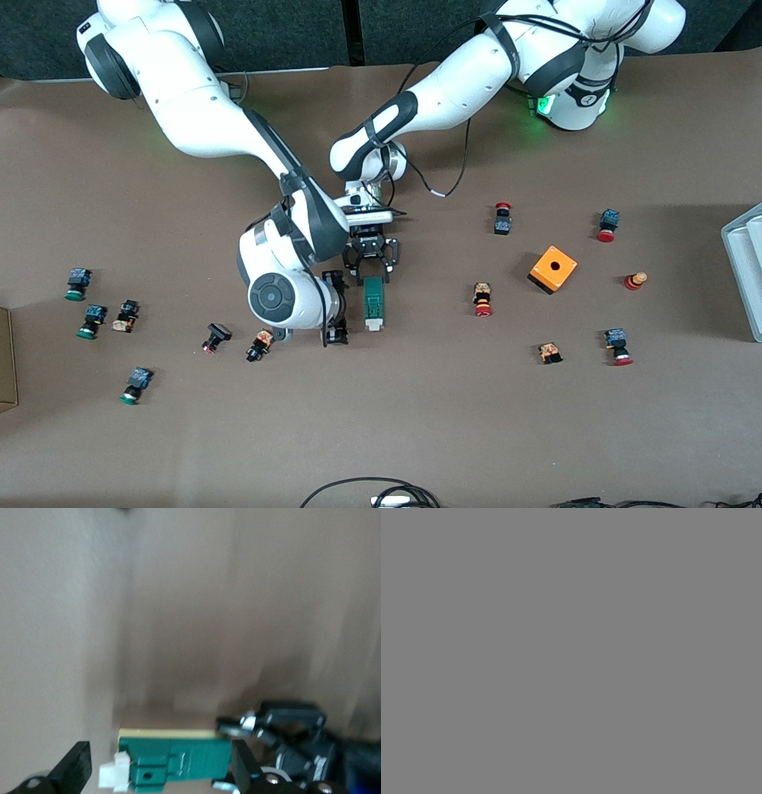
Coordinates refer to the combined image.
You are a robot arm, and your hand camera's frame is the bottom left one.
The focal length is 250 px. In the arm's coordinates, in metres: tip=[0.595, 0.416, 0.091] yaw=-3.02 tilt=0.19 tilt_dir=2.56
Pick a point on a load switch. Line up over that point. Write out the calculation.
Load switch: pixel (177, 760)
Spot straight below the gripper: (153, 692)
Gap right in the image: about 0.020 m
Gap up in the image: about -0.065 m
Image right, in the arm's axes = (cos(yaw), sin(yaw)) = (cos(-3.02), sin(-3.02)) = (-0.993, -0.121)
Image up, in the arm's axes = (-sin(yaw), cos(yaw)) = (0.121, -0.993)
Move = gap right * image right + gap up * image up = 0.020 * (-0.993, -0.121) + (-0.065) * (0.121, -0.993) = (-0.028, 0.062) m
Goal = tip + move = (0.595, 0.416) + (-0.028, 0.062) = (0.567, 0.478) m
Length of the move = sqrt((-0.028)^2 + 0.062^2) = 0.068 m
Lined up to begin with (within 0.02 m)? 0.068 >= 0.02, so no
